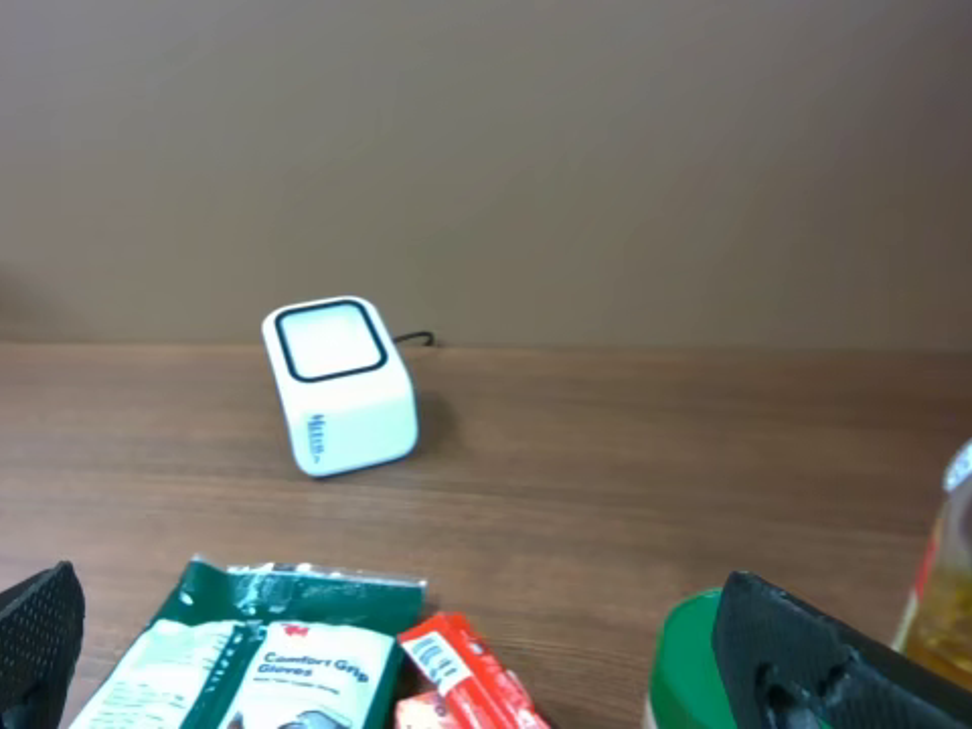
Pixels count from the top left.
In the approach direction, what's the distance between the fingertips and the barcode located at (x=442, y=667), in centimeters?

12.1cm or so.

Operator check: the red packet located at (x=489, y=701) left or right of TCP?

For the red packet located at (x=489, y=701), it's right.

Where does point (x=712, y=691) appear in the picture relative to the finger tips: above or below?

Point (x=712, y=691) appears below the finger tips in the picture.

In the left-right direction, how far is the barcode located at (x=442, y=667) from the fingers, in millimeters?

That's 17mm to the right.

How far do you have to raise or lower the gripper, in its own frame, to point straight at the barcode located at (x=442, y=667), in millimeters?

You'd move 154mm down.

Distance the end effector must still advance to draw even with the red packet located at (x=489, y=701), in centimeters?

I'd say 10.3cm.

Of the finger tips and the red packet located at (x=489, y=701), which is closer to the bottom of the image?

The red packet located at (x=489, y=701) is nearer the bottom of the image than the finger tips.

